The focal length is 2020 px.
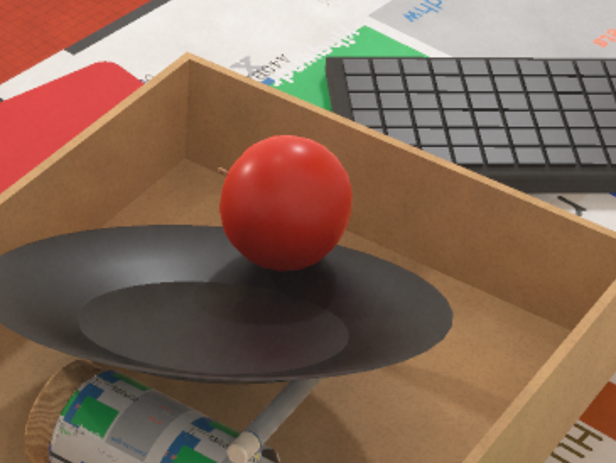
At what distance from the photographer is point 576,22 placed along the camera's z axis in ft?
4.525

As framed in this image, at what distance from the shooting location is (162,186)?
3.923ft

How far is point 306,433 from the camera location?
104.1cm

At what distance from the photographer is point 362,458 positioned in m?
1.030

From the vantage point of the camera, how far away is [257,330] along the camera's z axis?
994 millimetres

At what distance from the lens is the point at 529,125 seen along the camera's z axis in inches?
49.18

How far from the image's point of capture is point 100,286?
1.034m

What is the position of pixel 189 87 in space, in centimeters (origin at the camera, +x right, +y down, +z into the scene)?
(-7.0, -8.5, 118.6)

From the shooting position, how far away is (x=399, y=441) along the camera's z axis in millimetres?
1042

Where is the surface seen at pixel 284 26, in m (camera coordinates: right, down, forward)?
(-0.016, -0.137, 1.349)

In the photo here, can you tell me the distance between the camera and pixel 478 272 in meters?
1.137
